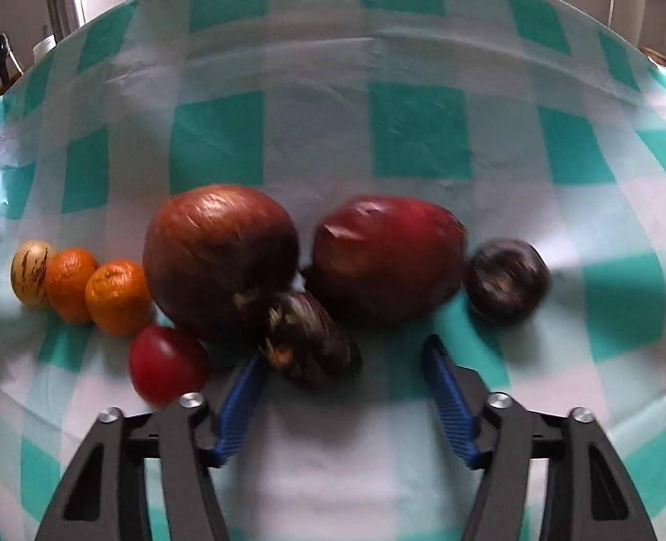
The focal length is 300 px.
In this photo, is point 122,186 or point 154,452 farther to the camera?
point 122,186

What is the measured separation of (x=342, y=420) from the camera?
108mm

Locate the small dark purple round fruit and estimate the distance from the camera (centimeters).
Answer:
(507,280), 11.5 centimeters

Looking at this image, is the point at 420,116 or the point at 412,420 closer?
the point at 412,420

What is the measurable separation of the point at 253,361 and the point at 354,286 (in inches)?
1.79

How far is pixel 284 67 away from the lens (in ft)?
0.46

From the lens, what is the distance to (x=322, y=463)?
98 mm

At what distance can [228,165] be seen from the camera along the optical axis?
14.8 cm

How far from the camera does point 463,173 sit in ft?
0.47

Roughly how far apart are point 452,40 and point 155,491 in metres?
0.28

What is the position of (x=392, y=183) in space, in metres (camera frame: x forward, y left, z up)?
(0.146, -0.030, 0.044)

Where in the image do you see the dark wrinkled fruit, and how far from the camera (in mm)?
(313,346), 95 mm

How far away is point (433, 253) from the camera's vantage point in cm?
9.8

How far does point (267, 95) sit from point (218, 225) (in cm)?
9.4

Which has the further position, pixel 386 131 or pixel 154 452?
pixel 386 131

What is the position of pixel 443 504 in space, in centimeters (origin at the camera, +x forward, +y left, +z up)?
(8.3, -4.1, -9.0)

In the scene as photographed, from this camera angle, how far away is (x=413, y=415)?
107mm

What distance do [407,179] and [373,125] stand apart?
0.111 feet

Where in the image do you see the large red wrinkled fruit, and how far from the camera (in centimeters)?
[388,263], 9.6 centimeters

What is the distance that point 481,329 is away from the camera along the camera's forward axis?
0.417 ft
